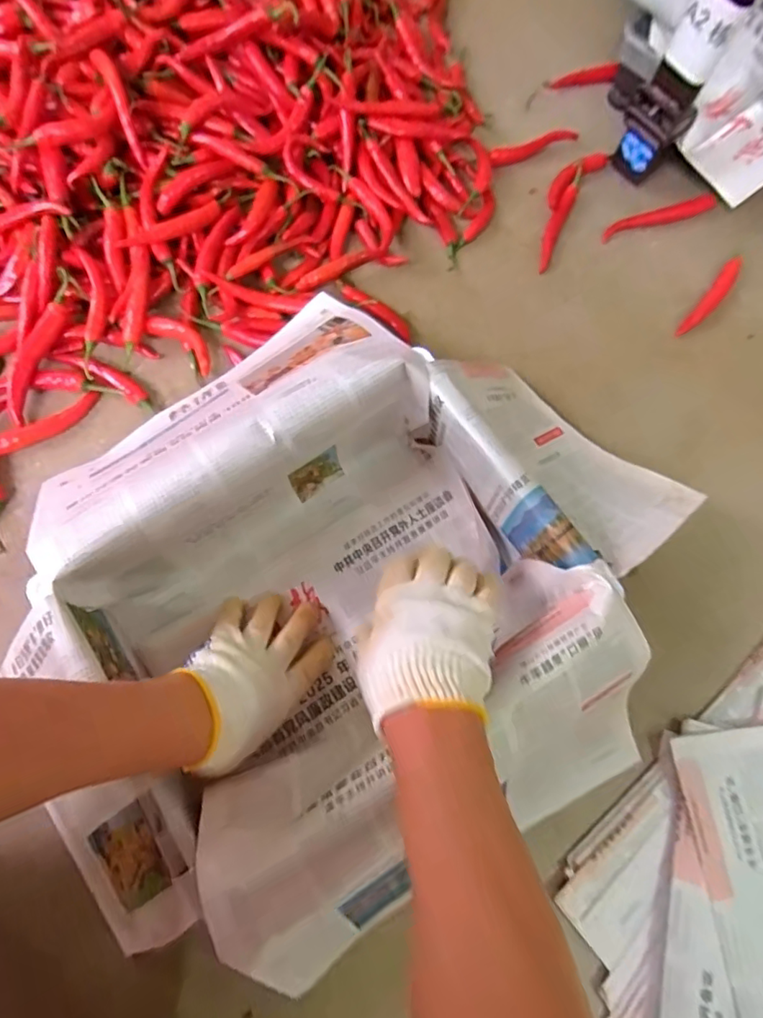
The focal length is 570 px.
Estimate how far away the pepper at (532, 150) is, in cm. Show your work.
Opposite edges: (489, 160), (578, 134)
Actual size ≈ 12.6 cm
Size in pixels = √((578 - 489)² + (160 - 134)²) = 93 px
Depth = focal length × actual size / size in pixels = 570 × 12.6 / 93 = 77.2 cm
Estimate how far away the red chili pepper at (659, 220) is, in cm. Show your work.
Opposite edges: (602, 235), (716, 200)
Actual size ≈ 15.8 cm
Size in pixels = √((716 - 602)² + (235 - 200)²) = 119 px
Depth = focal length × actual size / size in pixels = 570 × 15.8 / 119 = 75.7 cm
